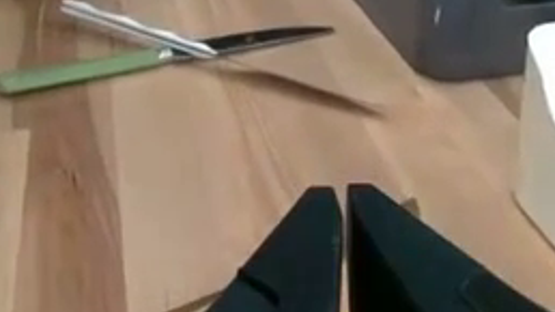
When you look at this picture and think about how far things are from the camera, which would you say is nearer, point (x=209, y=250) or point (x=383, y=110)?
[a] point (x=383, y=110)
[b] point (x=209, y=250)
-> [b] point (x=209, y=250)
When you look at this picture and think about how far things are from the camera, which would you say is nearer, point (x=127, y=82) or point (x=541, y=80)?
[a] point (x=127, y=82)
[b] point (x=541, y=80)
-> [b] point (x=541, y=80)
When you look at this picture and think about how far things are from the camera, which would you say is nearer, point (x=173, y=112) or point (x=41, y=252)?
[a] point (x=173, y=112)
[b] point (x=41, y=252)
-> [b] point (x=41, y=252)
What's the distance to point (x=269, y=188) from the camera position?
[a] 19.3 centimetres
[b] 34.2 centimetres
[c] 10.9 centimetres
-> [b] 34.2 centimetres
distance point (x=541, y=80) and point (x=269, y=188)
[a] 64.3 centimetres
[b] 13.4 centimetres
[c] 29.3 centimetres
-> [b] 13.4 centimetres
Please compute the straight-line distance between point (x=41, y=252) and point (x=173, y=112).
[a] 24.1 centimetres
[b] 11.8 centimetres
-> [b] 11.8 centimetres
